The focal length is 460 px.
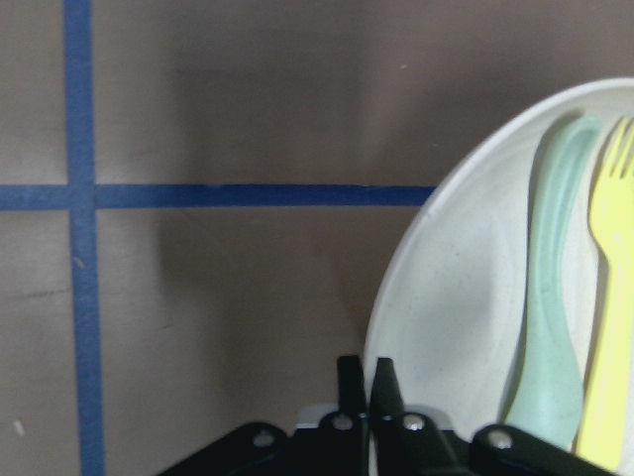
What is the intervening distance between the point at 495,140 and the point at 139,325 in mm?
167

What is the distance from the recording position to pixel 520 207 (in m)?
0.180

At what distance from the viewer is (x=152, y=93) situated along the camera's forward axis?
0.193m

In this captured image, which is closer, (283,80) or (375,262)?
(283,80)

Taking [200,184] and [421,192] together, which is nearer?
[200,184]

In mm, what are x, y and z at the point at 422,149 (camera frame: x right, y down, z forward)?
(50, -45, 237)

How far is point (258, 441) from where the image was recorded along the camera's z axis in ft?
0.329

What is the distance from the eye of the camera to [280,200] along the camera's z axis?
0.218 meters

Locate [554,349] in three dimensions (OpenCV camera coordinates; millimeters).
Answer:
(96, 47, 193)

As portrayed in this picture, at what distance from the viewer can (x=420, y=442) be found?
0.100m

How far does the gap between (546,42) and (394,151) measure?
4.23 inches

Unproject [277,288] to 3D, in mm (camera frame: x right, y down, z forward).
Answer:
(-23, 25, 225)

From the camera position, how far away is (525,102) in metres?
0.252

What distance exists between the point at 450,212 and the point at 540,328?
6.9cm

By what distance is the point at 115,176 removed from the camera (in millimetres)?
194

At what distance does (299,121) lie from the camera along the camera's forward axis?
0.215m

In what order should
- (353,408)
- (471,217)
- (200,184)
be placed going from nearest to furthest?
(353,408), (471,217), (200,184)

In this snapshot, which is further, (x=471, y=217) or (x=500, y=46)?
(x=500, y=46)

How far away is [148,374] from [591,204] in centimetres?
20.6

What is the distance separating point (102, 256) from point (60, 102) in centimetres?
6.4

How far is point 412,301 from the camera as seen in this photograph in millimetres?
171

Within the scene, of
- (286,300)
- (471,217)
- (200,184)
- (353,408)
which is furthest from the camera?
(286,300)

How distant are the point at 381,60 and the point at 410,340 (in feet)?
0.435
